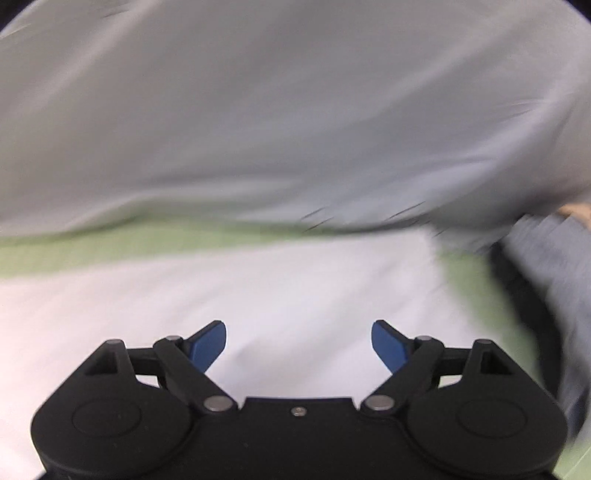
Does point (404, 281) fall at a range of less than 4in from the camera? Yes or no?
No.
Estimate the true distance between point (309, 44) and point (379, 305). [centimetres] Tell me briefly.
distance from point (309, 44) to point (379, 305) is roughly 22.0cm
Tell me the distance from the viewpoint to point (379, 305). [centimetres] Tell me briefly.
The z-distance from the camera to point (379, 305) is 23.5cm.
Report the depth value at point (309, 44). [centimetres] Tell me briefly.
The depth of point (309, 44) is 15.5cm.
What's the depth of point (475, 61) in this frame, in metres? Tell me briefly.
Relative to the camera, point (475, 61) sits at a depth of 0.145m.
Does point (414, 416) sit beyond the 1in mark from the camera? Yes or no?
Yes.
